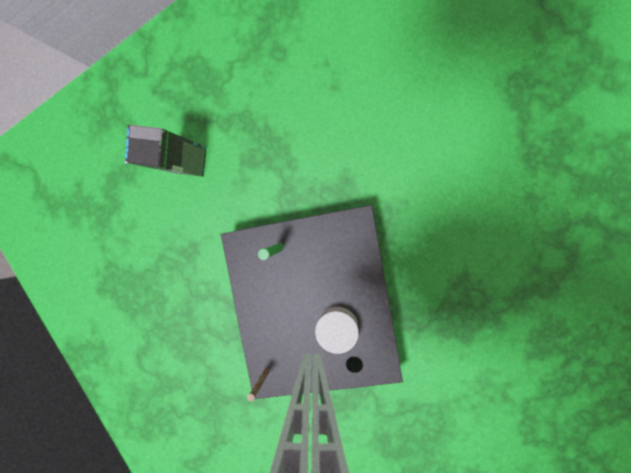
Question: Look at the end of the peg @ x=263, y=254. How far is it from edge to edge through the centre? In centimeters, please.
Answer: 0.6cm

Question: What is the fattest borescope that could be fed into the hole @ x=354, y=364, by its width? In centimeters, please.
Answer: 1.2cm

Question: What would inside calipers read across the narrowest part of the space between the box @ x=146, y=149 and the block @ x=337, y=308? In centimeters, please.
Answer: 4.6cm

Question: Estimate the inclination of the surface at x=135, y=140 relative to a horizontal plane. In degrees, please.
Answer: 0 deg

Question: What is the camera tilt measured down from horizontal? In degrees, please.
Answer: 81 deg

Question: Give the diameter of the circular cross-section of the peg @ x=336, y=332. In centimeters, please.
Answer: 2.7cm

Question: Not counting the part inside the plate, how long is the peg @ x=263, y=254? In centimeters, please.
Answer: 3.8cm

